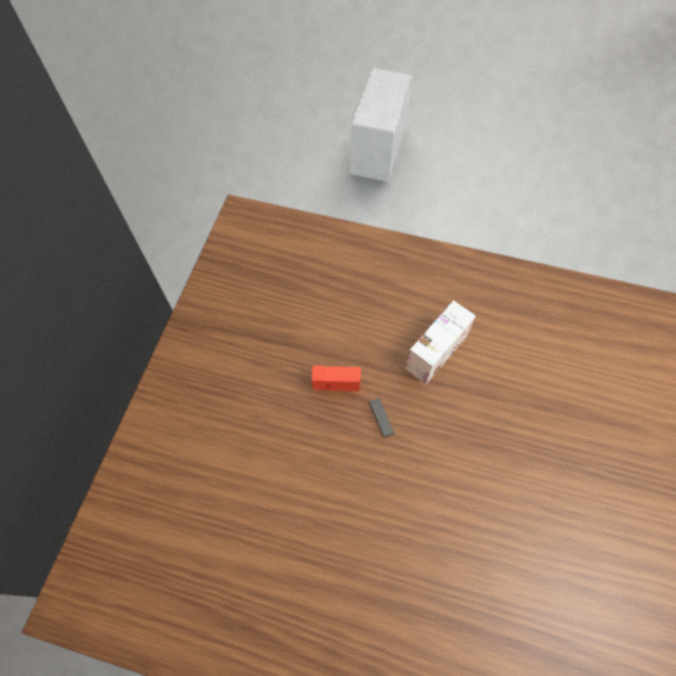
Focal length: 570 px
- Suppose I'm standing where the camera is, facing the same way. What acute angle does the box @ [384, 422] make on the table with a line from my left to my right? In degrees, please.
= 70
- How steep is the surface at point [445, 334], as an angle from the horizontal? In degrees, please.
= 0
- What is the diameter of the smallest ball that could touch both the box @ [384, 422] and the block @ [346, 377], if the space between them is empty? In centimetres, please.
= 2
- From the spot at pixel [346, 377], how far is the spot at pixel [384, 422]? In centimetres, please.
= 8
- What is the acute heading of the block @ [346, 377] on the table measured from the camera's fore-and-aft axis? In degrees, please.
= 88
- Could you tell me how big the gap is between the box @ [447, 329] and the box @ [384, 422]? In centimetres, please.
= 6
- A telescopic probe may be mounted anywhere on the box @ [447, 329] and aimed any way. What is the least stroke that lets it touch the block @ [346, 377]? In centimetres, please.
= 6
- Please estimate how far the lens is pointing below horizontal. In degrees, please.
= 63
